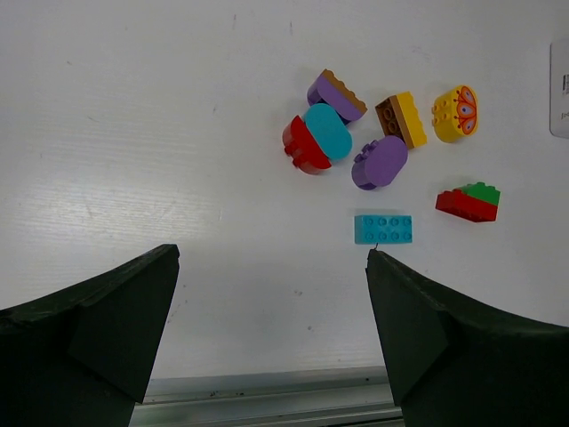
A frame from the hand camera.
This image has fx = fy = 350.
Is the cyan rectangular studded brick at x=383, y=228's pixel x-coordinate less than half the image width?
no
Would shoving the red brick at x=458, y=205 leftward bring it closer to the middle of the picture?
yes
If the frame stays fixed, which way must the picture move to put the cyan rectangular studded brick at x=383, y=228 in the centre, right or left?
left
